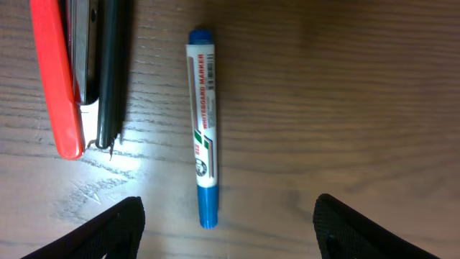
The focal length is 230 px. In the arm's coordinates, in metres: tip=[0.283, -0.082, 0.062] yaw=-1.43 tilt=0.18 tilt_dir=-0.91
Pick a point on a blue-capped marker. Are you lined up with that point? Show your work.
Blue-capped marker: at (200, 47)
Going straight down, the gripper lands at: (213, 150)
Offset right in the picture ≈ -0.007 m
Offset up in the picture ≈ 0.065 m
Picture right, in the arm's axes = (cos(yaw), sin(yaw)) = (cos(-1.43), sin(-1.43)) = (0.140, -0.990)
Picture up, in the arm's axes = (-sin(yaw), cos(yaw)) = (0.990, 0.140)
Move = offset right × picture right + offset up × picture up = -0.007 × (0.140, -0.990) + 0.065 × (0.990, 0.140) = (0.063, 0.016) m
Target = tip + move = (0.283, -0.082) + (0.063, 0.016) = (0.346, -0.066) m
Length of the move = √(0.063² + 0.016²) = 0.065 m
Lined up (within 0.02 m)? 0.065 ≥ 0.02, so no
